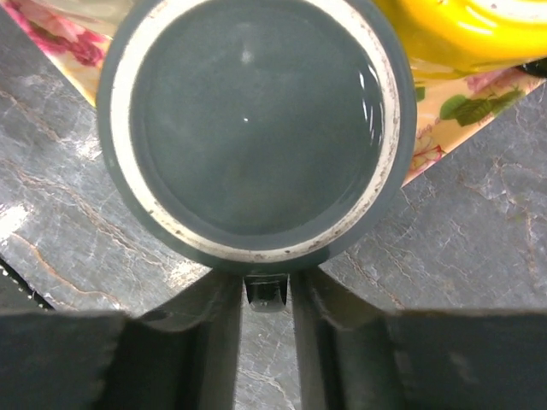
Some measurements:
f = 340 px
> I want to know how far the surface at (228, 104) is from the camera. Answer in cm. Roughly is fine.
Roughly 8 cm.
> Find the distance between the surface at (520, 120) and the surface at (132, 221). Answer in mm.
About 213 mm, straight-line.
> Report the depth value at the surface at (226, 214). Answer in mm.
Around 88 mm.
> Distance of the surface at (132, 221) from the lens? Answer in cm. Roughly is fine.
Roughly 18 cm.
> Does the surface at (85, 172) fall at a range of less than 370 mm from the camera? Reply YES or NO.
YES
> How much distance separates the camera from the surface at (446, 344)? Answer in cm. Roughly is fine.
Depth: 3 cm.
